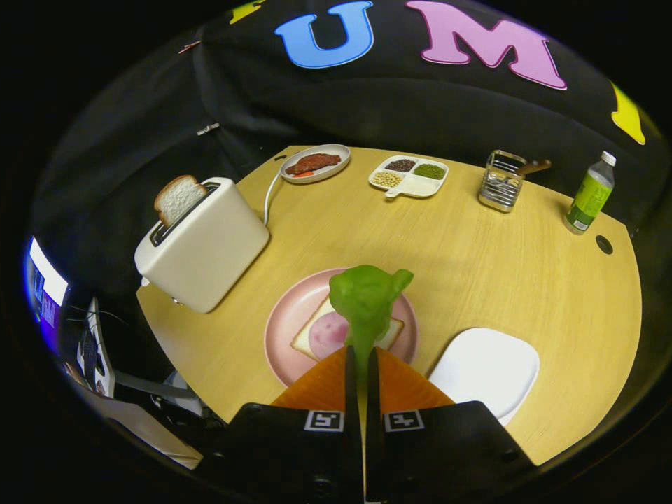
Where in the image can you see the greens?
(366, 301)

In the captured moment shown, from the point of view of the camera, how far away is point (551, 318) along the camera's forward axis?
8.07 inches

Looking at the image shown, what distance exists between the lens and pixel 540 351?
7.23 inches

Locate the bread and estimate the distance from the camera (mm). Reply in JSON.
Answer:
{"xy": [302, 341], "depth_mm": 270}

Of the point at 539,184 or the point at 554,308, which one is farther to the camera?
the point at 539,184

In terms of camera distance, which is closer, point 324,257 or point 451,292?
point 451,292

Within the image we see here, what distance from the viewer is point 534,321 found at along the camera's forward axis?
8.46 inches

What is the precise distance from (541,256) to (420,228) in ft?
0.753

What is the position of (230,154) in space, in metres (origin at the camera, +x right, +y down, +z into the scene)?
(-0.514, -0.528, 0.916)

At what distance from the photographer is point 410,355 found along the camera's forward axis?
0.226 meters

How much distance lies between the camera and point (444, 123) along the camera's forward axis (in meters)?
0.458

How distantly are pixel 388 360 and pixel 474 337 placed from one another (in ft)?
0.606

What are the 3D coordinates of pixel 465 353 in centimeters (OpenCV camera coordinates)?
(15.6, 14.4, 22.3)

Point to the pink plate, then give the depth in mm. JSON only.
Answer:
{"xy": [282, 322], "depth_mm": 304}

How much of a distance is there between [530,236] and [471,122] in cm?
36.0

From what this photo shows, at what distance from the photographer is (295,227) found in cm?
45.6

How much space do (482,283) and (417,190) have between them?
248 mm

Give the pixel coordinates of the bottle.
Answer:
[589,196]

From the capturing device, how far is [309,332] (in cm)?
27.1

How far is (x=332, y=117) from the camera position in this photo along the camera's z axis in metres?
0.622

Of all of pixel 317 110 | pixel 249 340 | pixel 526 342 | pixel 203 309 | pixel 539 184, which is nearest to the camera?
pixel 526 342
